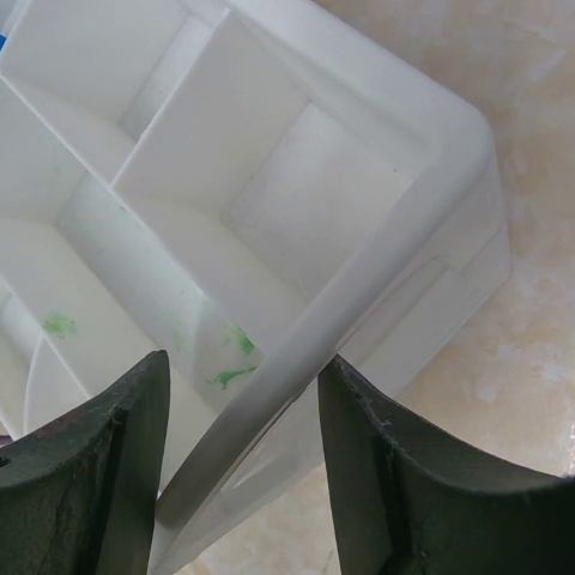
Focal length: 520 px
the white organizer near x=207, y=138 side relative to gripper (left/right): left
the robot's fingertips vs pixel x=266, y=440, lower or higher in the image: higher
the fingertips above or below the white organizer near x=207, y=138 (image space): below
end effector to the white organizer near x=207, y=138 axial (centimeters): 9.8
